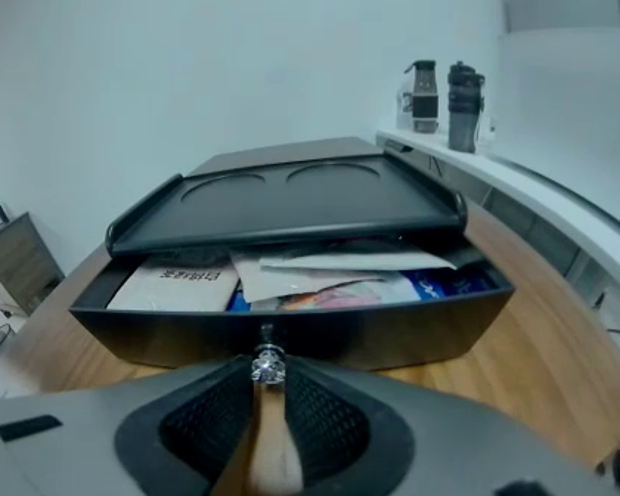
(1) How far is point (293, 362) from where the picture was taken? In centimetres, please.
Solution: 9.7 cm
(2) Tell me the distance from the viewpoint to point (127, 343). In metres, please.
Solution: 0.106 m
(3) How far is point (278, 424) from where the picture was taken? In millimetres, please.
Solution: 97 mm
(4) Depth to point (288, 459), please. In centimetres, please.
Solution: 8.5 cm
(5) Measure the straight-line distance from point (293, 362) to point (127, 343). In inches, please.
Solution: 4.3 in
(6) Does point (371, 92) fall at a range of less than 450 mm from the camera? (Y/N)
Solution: N
